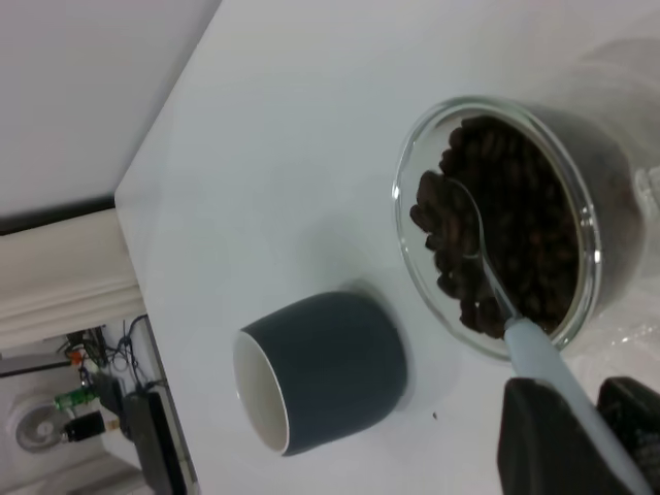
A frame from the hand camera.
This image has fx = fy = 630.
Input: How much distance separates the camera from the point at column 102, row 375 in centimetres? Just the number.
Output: 187.9
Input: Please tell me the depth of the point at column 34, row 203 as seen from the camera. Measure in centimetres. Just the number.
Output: 85.9
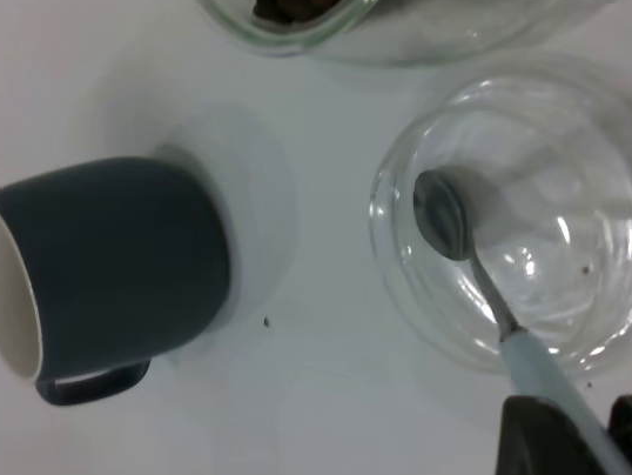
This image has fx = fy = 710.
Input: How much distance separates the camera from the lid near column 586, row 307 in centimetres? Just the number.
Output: 19.6
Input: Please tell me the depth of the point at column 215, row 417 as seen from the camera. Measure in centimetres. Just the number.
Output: 36.3
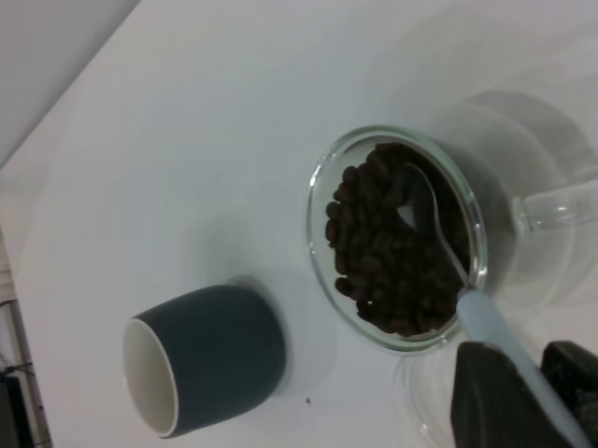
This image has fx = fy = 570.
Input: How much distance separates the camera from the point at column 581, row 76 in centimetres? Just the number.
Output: 22.3
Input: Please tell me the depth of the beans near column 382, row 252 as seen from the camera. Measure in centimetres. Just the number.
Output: 22.5
